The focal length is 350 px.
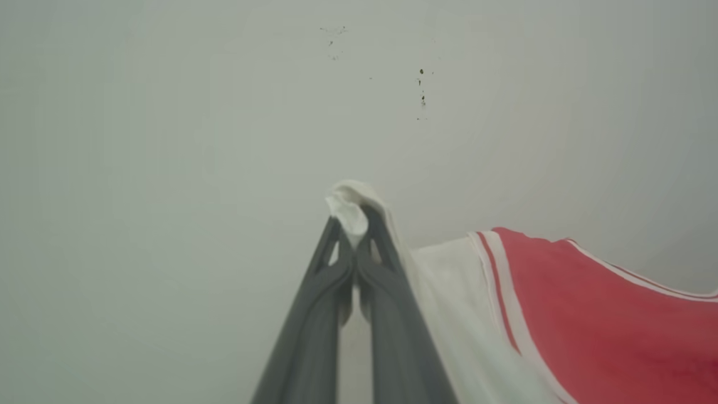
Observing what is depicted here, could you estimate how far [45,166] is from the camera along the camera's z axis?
1.148 ft

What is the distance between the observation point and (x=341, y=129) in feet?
1.19

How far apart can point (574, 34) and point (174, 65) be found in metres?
0.45

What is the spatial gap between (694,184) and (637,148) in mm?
91

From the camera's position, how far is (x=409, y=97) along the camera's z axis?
1.187ft

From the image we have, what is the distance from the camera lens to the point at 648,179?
1.260 feet

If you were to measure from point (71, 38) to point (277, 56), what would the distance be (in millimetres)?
196

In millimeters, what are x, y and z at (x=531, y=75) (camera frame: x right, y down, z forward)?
(189, -140, 369)

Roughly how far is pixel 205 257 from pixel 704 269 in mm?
587

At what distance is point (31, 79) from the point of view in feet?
1.10

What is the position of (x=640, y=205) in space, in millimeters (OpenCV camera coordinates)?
(328, 5, 387)

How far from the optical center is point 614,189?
1.258ft

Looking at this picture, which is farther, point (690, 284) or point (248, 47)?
point (690, 284)

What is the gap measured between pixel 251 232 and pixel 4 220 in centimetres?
25.4

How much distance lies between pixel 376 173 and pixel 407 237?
0.256 ft

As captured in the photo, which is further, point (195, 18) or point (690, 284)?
point (690, 284)

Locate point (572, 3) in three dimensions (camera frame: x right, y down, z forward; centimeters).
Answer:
(25.6, -23.8, 39.4)

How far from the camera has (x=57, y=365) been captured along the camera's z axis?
0.37 m

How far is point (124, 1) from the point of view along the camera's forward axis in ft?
1.08

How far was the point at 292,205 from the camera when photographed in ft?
1.20
